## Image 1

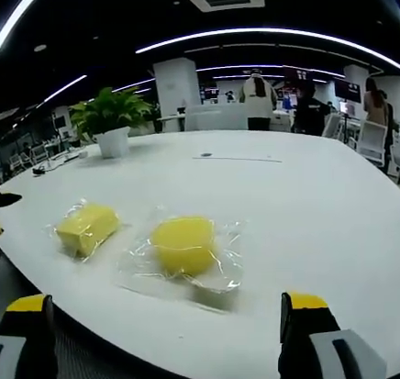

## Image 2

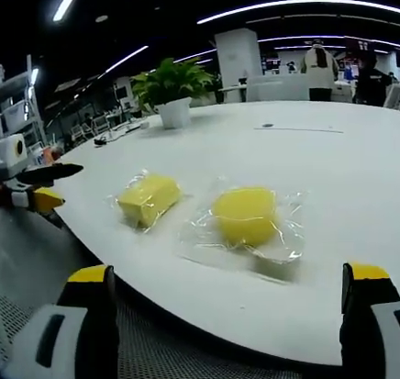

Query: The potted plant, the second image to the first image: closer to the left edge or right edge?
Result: Left edge.
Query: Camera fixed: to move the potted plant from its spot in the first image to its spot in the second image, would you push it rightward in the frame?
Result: Yes.
